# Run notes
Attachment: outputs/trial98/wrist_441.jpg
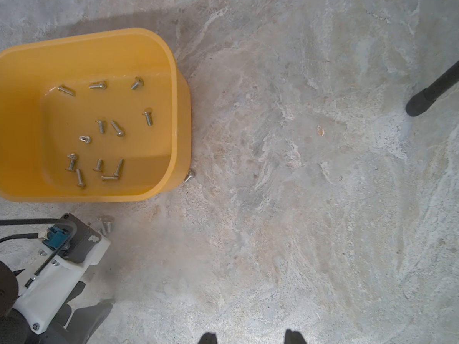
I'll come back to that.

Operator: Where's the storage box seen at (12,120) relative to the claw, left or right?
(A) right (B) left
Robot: B
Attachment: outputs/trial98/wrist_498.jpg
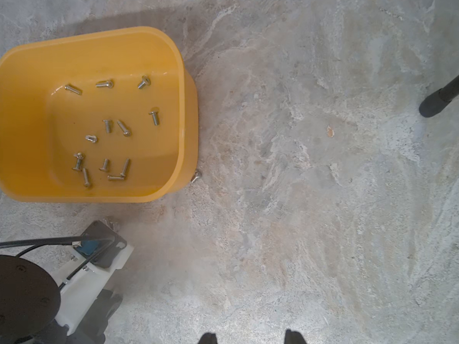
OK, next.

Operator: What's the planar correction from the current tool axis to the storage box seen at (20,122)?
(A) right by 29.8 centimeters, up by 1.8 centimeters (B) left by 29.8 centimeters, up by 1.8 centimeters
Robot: B
